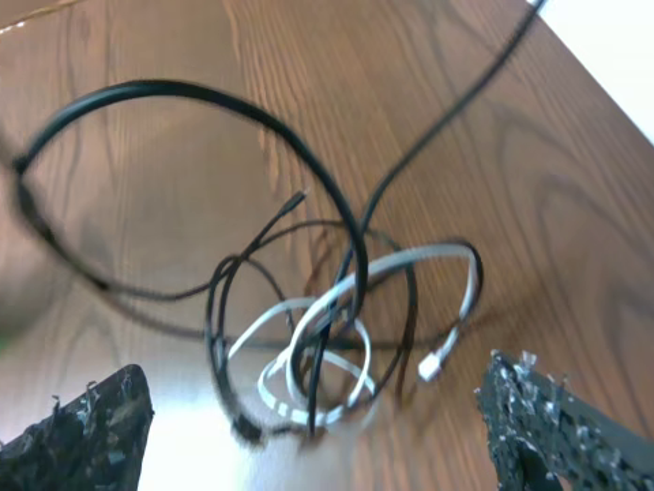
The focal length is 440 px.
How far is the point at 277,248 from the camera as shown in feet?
1.44

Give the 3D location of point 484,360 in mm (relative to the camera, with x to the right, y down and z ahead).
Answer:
(125, 92, 360)

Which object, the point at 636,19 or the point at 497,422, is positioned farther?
the point at 636,19

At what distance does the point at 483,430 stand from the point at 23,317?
1.514 feet

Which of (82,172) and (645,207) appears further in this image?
(82,172)

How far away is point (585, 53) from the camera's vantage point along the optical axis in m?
0.47

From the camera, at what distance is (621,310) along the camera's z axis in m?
0.36

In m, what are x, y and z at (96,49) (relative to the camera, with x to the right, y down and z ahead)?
(-0.351, -0.297, 0.646)

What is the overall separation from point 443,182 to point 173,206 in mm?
289

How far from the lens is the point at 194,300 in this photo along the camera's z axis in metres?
0.43

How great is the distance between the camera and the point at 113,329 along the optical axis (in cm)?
42.9

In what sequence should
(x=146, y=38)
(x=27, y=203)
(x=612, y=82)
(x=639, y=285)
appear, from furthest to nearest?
1. (x=146, y=38)
2. (x=27, y=203)
3. (x=612, y=82)
4. (x=639, y=285)

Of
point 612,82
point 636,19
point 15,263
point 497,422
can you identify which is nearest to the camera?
point 497,422

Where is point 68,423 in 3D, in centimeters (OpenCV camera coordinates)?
(-4.0, 2.8, 6.6)

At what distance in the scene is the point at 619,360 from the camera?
344mm

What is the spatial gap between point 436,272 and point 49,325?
0.39 m

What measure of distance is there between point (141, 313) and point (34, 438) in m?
0.40

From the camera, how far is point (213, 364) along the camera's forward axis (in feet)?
1.30

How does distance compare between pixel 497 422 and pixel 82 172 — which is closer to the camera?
pixel 497 422

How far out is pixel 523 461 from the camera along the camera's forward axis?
8.4 centimetres

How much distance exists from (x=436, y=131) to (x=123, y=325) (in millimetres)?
376

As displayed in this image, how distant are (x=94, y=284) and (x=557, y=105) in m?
0.51

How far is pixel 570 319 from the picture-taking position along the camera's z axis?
0.36 m
